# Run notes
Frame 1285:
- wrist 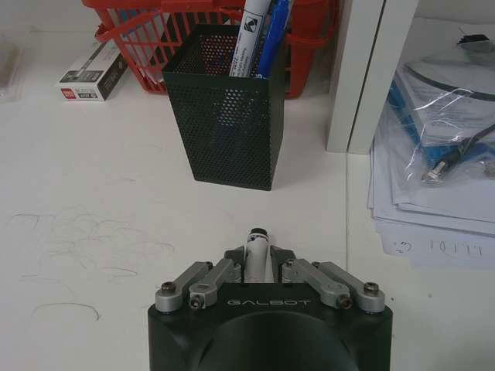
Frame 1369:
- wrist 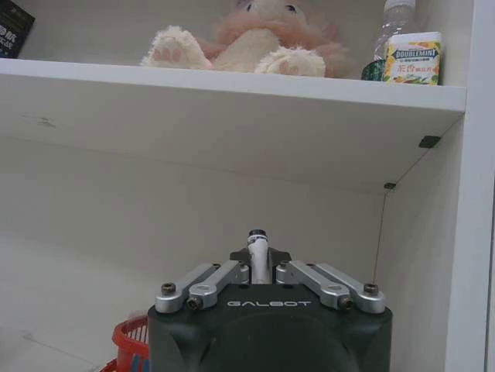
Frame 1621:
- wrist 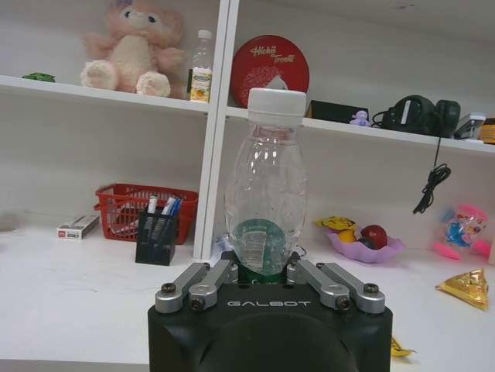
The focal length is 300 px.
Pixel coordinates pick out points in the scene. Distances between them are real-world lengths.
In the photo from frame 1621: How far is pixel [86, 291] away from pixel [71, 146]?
Approximately 507 mm.
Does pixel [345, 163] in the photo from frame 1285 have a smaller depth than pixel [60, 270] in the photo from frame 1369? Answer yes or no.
Yes.
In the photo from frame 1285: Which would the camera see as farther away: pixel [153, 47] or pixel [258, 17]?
Pixel [153, 47].
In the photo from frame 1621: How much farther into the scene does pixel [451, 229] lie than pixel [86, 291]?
Approximately 423 mm.
